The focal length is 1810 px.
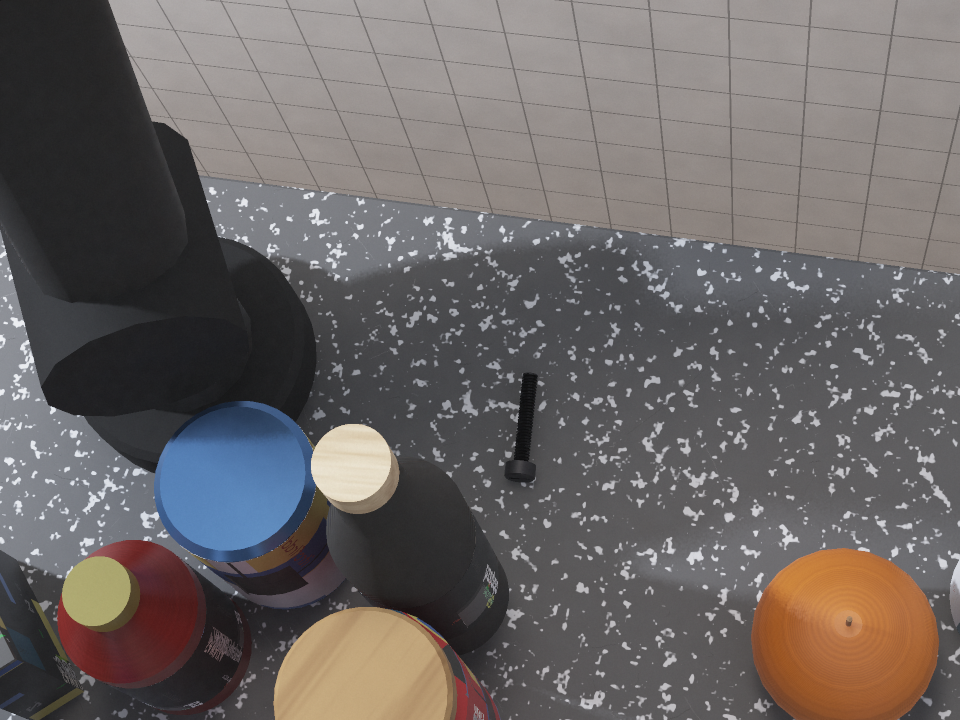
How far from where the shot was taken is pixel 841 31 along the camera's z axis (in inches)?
38.10

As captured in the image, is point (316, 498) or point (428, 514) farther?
point (316, 498)

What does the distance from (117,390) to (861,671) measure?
347 millimetres

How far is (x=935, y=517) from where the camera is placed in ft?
2.816

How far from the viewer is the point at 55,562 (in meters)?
0.912

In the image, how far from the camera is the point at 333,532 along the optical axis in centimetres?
73.4

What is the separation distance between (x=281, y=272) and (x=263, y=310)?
0.023 meters

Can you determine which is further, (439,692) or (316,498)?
(316,498)

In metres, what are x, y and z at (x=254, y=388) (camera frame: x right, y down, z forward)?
(-0.111, 0.014, 0.891)

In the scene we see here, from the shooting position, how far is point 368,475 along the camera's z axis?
25.99 inches

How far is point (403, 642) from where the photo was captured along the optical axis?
72.7 centimetres

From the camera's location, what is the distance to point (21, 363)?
0.952m

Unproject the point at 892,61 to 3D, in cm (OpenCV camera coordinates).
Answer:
(22.5, -16.3, 98.7)

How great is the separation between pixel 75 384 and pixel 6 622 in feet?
0.404

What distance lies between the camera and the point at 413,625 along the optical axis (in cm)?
72.9

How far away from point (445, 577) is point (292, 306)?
21.4 centimetres

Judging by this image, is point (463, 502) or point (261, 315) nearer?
point (463, 502)
